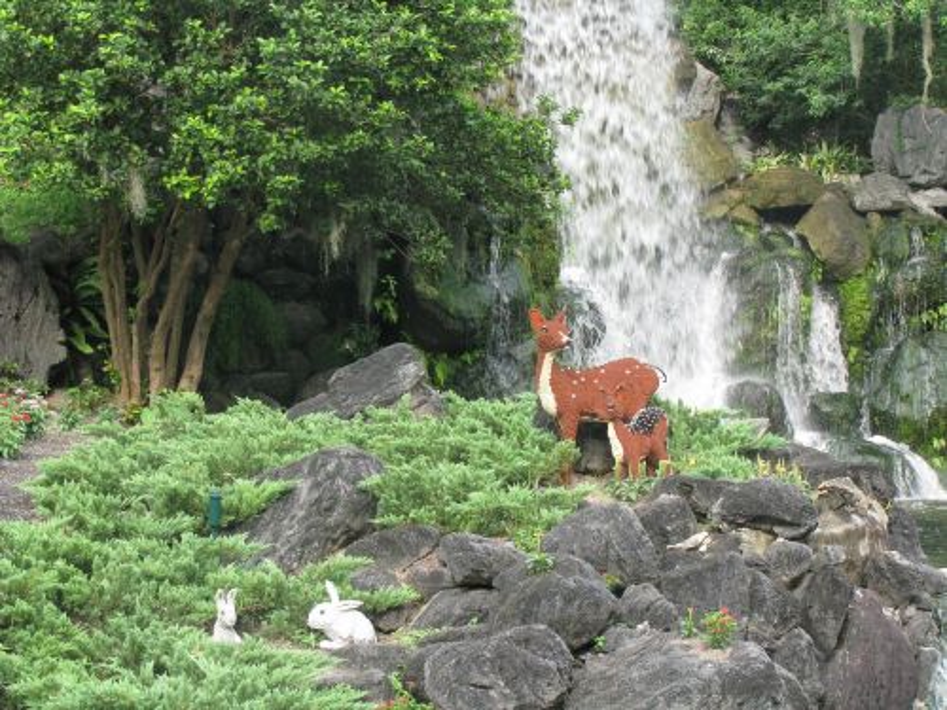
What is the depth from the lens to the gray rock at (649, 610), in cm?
803.1
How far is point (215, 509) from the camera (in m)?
9.391
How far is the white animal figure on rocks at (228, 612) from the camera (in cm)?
778.5
